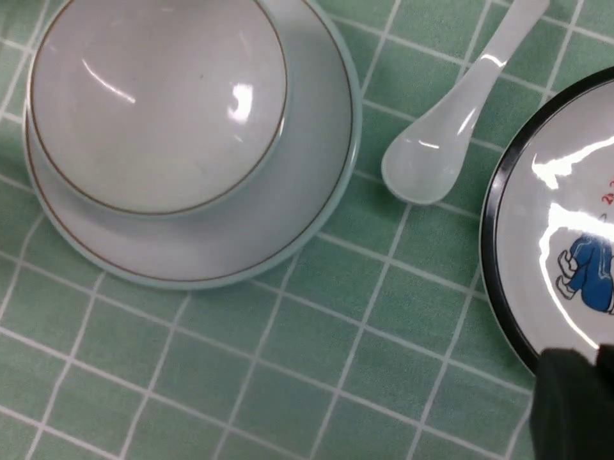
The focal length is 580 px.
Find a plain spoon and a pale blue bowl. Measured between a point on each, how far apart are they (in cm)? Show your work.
Plain spoon: pixel (452, 128), depth ≈ 31.2 cm
Pale blue bowl: pixel (157, 101), depth ≈ 28.1 cm
Difference in the image plane ≈ 14.7 cm
Depth difference = 31.2 − 28.1 = 3.1 cm
Straight-line distance = √(difference in the image plane² + depth difference²) = √(14.7² + 3.1²) = 15.0 cm
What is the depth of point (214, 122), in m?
0.28
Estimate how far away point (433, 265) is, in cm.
31.7
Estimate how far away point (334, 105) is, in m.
0.31
